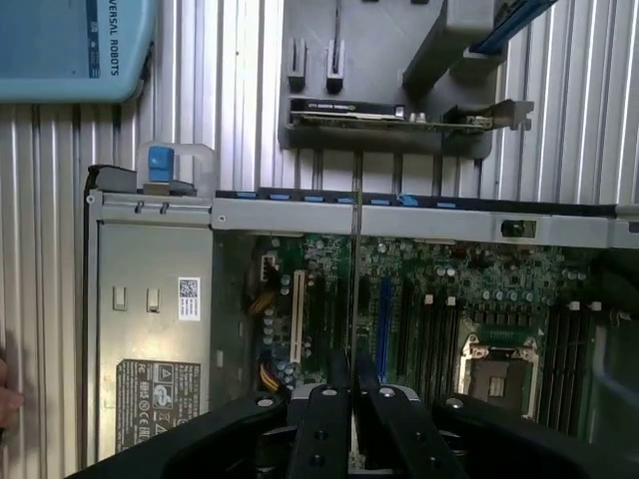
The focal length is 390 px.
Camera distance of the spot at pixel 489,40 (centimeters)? Close to 31.9 centimeters.
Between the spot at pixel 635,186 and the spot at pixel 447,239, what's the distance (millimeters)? ~301 millimeters
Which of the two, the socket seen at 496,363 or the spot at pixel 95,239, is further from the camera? It would be the socket seen at 496,363.
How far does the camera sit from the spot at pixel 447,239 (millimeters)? Close to 221 millimeters.
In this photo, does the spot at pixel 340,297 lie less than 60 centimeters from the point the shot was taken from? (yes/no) yes
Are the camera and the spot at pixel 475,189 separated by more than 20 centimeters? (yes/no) yes
